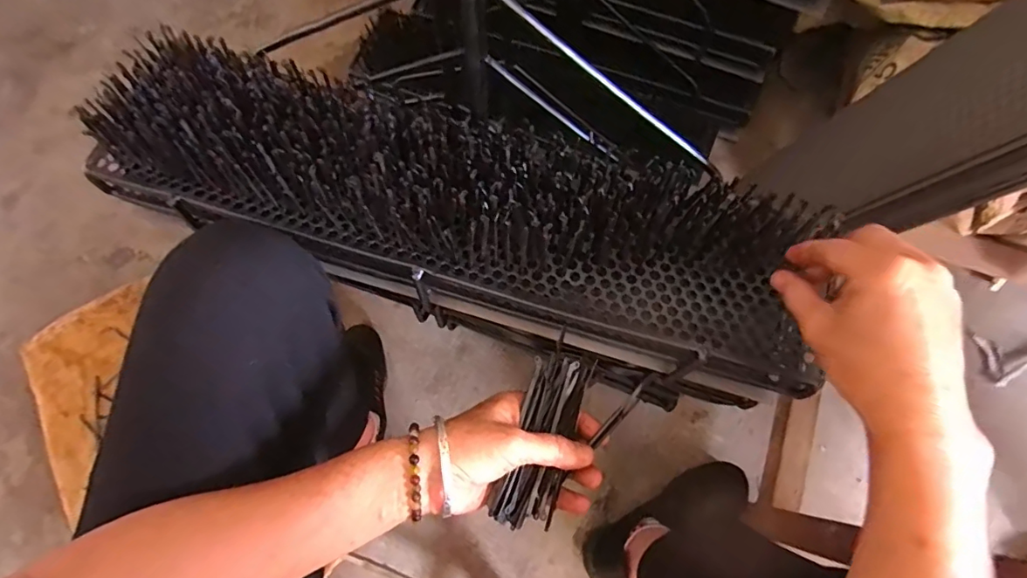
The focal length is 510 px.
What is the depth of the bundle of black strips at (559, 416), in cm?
35.5
